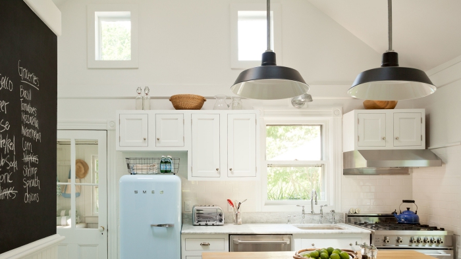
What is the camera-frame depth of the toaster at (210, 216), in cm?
475.0
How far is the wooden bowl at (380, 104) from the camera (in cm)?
480.5
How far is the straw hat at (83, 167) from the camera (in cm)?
495.3
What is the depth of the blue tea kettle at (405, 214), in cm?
478.1
